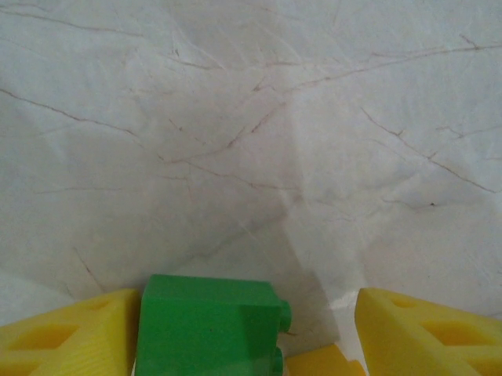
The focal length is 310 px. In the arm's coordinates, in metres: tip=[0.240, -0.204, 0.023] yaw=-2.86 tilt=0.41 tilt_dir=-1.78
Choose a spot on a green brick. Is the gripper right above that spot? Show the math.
Green brick: at (208, 324)
Where the gripper would land: (249, 305)
Offset right in the image ≈ -0.014 m
Offset up in the image ≈ 0.000 m
Image right, in the arm's axes = (cos(yaw), sin(yaw)) = (cos(-2.86), sin(-2.86)) = (-0.961, -0.278)
Image up, in the arm's axes = (-sin(yaw), cos(yaw)) = (0.278, -0.961)
Move = offset right * image right + offset up * image up = -0.014 * (-0.961, -0.278) + 0.000 * (0.278, -0.961) = (0.013, 0.004) m
Goal = tip + move = (0.240, -0.204) + (0.013, 0.004) = (0.253, -0.200) m
Length of the move = sqrt(0.013^2 + 0.004^2) = 0.014 m
Lined up (within 0.02 m)? 0.014 < 0.02, so yes
